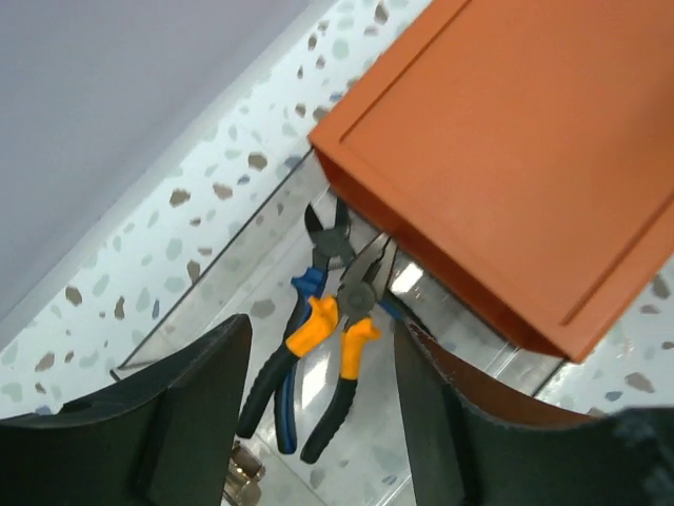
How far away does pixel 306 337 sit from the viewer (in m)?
0.23

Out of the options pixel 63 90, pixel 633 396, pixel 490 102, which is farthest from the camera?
pixel 633 396

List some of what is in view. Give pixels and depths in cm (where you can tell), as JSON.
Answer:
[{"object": "orange-and-black pliers", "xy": [353, 337], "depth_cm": 22.8}, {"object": "clear box", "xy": [226, 276]}, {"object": "blue-handled pliers", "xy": [309, 283], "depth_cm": 23.9}]

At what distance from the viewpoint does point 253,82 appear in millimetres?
379

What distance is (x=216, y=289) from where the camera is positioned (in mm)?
349

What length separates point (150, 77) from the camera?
327 millimetres

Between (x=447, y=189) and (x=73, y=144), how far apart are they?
0.29m

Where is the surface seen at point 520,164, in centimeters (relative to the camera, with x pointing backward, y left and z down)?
(-19.2, -8.3, -4.3)

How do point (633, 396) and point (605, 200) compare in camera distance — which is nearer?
point (605, 200)

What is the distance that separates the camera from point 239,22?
36.0 cm

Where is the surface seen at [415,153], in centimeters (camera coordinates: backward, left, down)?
(-19.7, -3.4, -4.9)

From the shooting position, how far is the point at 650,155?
18.5 centimetres

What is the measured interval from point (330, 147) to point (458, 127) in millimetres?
63

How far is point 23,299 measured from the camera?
370 millimetres

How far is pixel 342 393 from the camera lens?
233 mm

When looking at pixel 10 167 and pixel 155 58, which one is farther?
pixel 155 58

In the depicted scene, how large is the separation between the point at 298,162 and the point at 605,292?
0.845ft

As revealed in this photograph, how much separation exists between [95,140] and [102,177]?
4.3 cm
